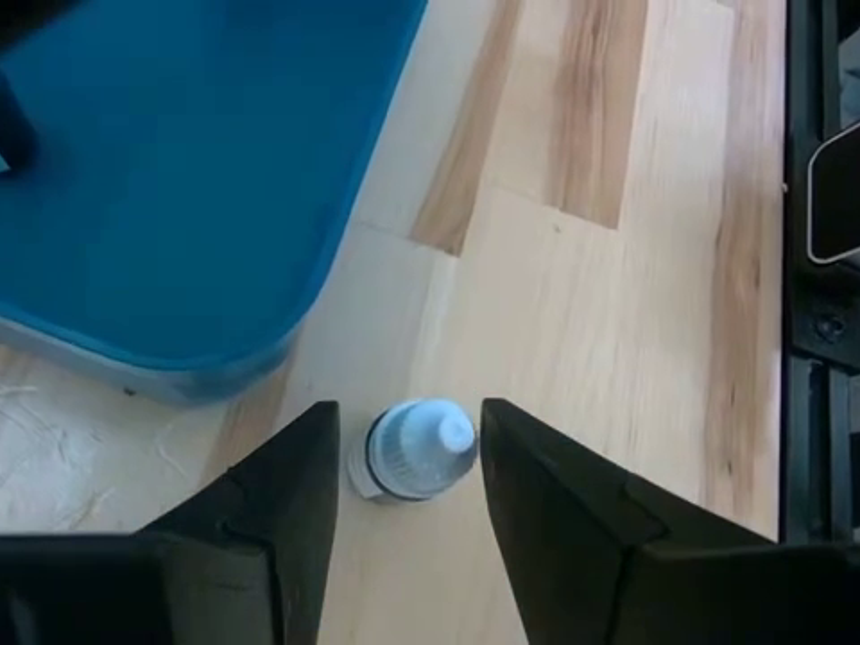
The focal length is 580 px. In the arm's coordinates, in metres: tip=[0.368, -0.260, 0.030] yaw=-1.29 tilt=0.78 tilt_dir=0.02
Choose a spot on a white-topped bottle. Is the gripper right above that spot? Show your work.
White-topped bottle: at (416, 454)
Spot straight below the gripper: (416, 429)
Offset right in the image ~ 0.000 m
Offset up in the image ~ -0.005 m
Image right, in the arm's axes = (cos(yaw), sin(yaw)) = (cos(-1.29), sin(-1.29)) = (0.277, -0.961)
Image up, in the arm's axes = (-sin(yaw), cos(yaw)) = (0.961, 0.277)
Move = offset right * image right + offset up * image up = 0.000 * (0.277, -0.961) + (-0.005) * (0.961, 0.277) = (-0.005, -0.001) m
New position = tip + move = (0.368, -0.260) + (-0.005, -0.001) = (0.363, -0.261) m
Distance to move = sqrt((-0.005)**2 + (-0.001)**2) = 0.005 m
Lined up (within 0.02 m)? 0.005 < 0.02, so yes
